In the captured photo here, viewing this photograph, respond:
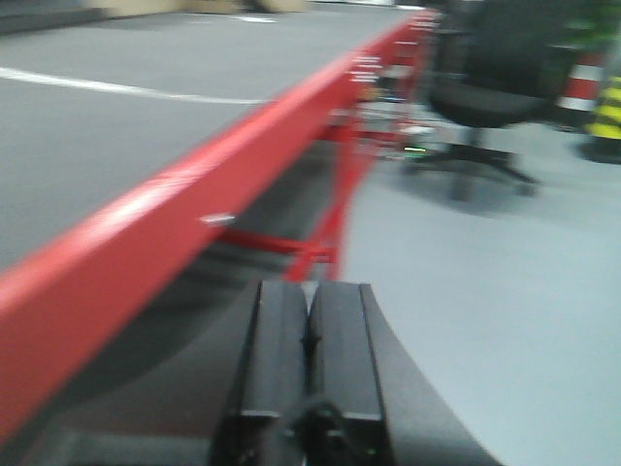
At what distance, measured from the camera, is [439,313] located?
1.539m

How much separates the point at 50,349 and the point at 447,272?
159.3cm

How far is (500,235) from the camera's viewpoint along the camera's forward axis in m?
1.981

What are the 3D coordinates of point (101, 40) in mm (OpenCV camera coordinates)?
(-522, -453, 1277)

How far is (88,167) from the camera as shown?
49.7 centimetres

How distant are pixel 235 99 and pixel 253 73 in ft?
0.687

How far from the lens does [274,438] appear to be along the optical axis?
77mm

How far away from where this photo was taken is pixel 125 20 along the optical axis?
1.677 meters

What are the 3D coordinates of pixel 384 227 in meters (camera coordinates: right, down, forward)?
(0.362, 0.069, 2.007)

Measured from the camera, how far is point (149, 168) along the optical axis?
50.9 centimetres

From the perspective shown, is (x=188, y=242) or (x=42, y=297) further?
(x=188, y=242)

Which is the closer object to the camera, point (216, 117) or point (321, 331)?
point (321, 331)

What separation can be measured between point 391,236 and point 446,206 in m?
0.410

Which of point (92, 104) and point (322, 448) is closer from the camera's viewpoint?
point (322, 448)

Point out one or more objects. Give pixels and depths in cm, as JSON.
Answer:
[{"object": "pale floor", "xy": [485, 311], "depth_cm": 155.9}]

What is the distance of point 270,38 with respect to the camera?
1.401m

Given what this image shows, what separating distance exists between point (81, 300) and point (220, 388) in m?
0.304

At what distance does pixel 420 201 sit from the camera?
87.64 inches
